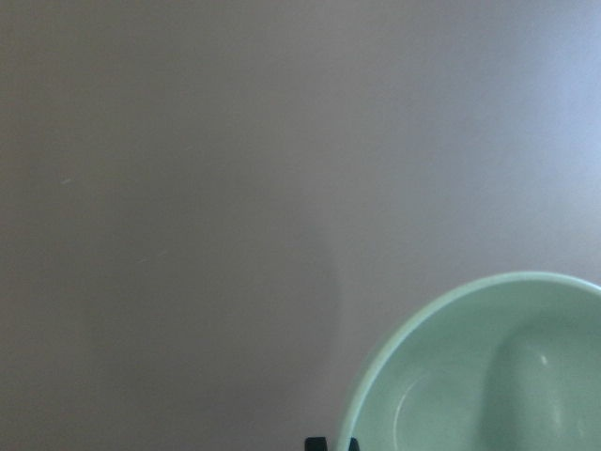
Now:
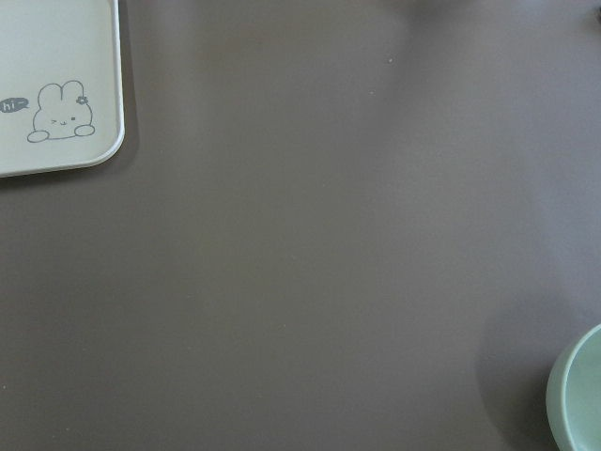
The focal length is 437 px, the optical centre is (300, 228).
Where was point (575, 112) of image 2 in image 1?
out of view
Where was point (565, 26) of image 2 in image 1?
out of view
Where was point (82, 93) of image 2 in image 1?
out of view
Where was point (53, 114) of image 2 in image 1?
out of view
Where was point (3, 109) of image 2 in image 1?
out of view
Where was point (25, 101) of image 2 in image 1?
out of view
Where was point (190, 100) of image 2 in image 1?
out of view
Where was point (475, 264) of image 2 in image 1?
out of view
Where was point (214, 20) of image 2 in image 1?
out of view
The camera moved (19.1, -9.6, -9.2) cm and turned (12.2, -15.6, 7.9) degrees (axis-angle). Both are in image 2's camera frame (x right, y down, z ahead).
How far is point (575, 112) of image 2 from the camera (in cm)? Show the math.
Same point in image 1: out of view, so can't triangulate
Estimated depth ≈ 43.9 cm
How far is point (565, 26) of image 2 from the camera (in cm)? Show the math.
Same point in image 1: out of view, so can't triangulate
Estimated depth ≈ 47.5 cm
